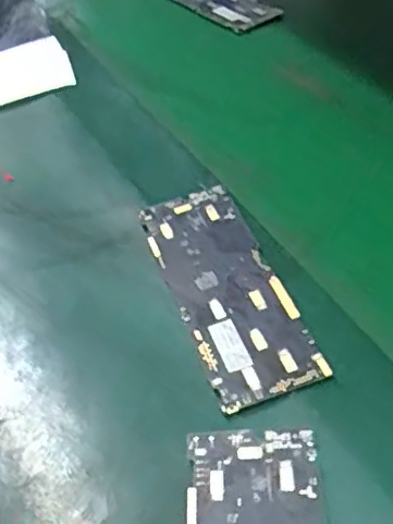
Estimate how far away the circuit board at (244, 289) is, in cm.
28.7
